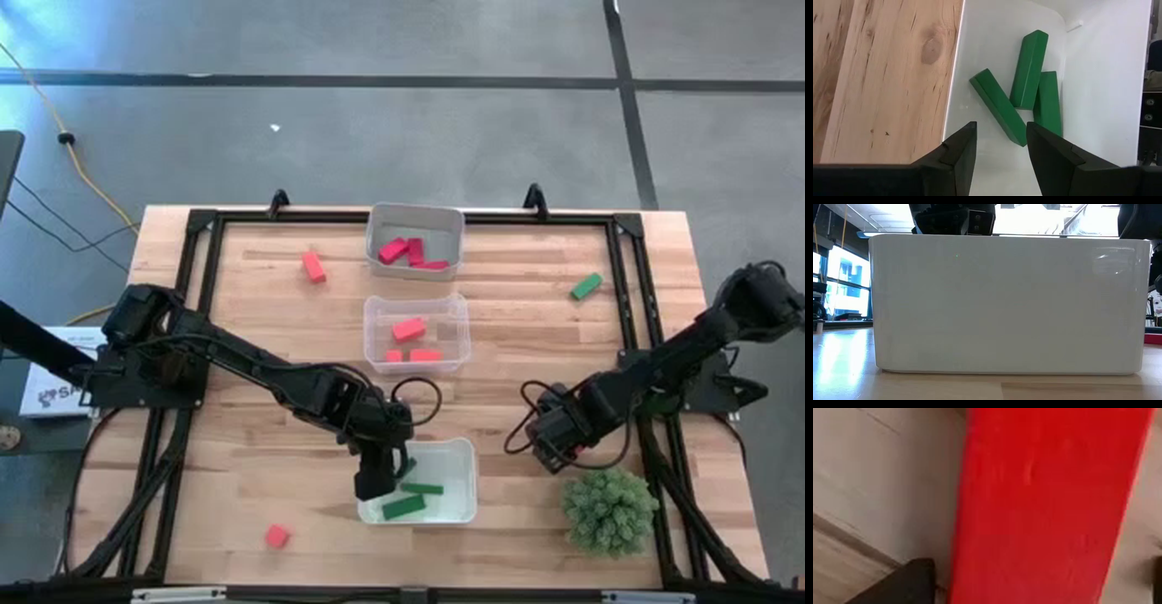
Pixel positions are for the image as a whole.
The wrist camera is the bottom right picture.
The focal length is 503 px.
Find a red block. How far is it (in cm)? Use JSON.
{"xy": [1071, 445], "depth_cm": 7.9}
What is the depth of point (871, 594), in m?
0.09
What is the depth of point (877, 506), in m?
0.10
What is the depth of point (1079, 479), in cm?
8.2
